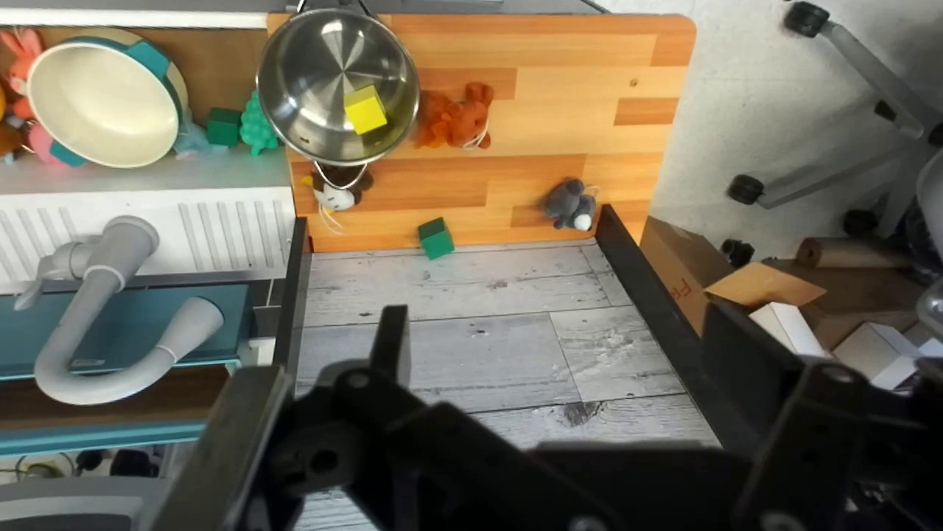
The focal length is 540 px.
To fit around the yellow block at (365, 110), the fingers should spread 35mm.
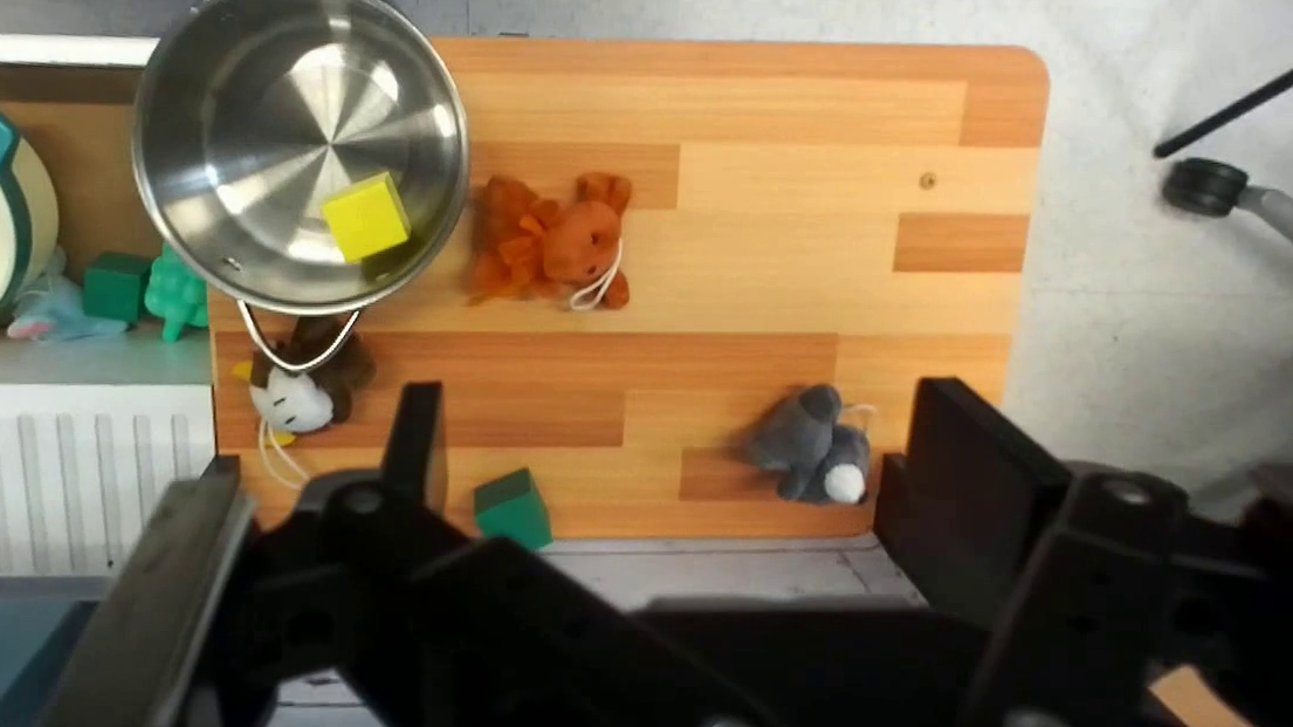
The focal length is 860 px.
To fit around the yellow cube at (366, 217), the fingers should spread 34mm.
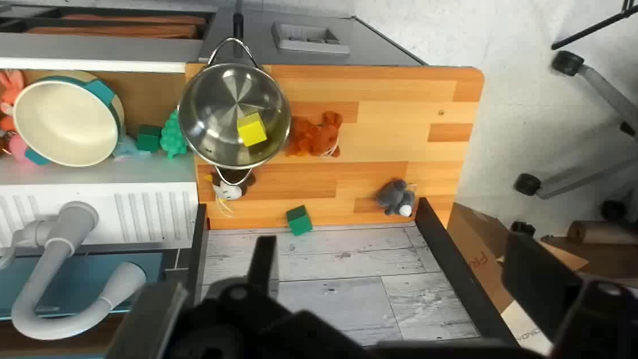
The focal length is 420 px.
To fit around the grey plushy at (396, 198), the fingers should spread 51mm.
